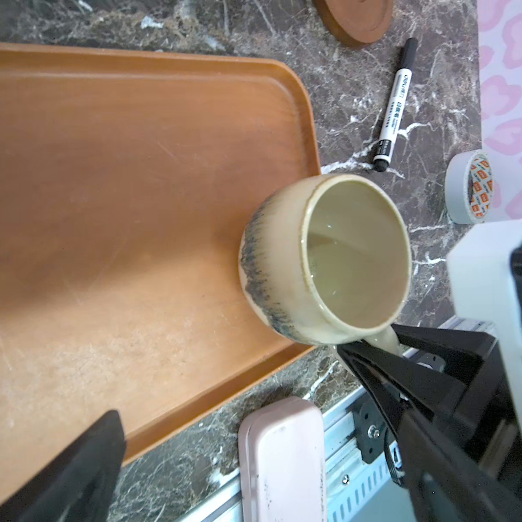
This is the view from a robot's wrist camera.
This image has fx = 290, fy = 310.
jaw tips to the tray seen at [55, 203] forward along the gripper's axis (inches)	3.8
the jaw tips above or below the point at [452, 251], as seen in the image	below
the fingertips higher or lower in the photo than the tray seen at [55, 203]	lower
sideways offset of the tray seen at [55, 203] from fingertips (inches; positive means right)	-4.4
